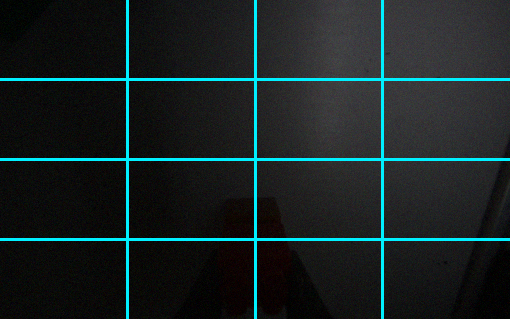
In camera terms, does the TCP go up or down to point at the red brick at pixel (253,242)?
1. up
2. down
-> 1
